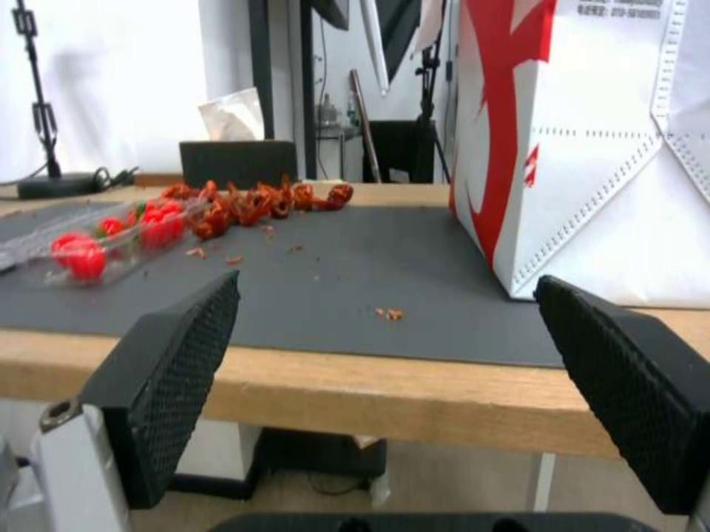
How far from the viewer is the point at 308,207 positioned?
57.4 cm

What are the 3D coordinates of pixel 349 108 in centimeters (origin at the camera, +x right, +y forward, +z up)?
(-4.5, 274.2, 90.0)

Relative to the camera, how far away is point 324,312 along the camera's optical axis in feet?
0.87

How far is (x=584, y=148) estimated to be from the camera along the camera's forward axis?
0.24 meters

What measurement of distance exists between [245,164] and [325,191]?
176mm

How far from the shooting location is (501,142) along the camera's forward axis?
0.950 feet

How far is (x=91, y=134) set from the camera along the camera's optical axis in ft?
3.00

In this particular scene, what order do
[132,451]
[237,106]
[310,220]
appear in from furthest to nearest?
1. [237,106]
2. [310,220]
3. [132,451]

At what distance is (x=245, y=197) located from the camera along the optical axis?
52.3 centimetres

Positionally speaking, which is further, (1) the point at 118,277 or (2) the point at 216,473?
(2) the point at 216,473

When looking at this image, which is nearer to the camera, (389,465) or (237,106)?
(237,106)

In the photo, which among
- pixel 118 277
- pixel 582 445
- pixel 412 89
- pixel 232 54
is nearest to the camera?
pixel 582 445

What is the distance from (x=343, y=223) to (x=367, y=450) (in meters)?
0.85

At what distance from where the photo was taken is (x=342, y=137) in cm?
191.4

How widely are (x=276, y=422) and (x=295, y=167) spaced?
650mm

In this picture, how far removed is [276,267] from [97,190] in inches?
26.10

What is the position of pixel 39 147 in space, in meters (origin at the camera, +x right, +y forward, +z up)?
(-0.835, 0.943, 0.235)

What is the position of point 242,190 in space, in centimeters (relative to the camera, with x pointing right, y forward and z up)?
(-24.3, 77.6, 12.3)

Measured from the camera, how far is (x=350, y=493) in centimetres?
113.9

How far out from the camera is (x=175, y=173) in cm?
86.0

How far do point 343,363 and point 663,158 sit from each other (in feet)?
0.80

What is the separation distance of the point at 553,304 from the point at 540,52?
17.7 cm

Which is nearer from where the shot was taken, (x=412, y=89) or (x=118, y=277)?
(x=118, y=277)
